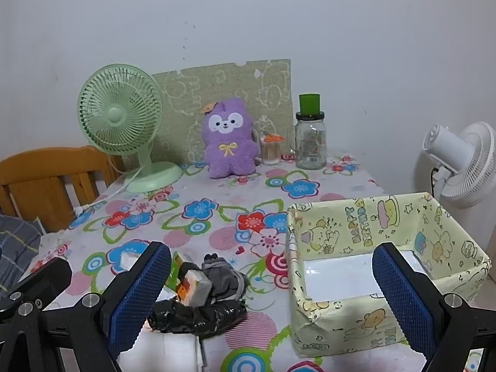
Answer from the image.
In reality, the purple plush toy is 12 centimeters wide.
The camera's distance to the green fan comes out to 49 centimeters.
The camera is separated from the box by 32 centimeters.
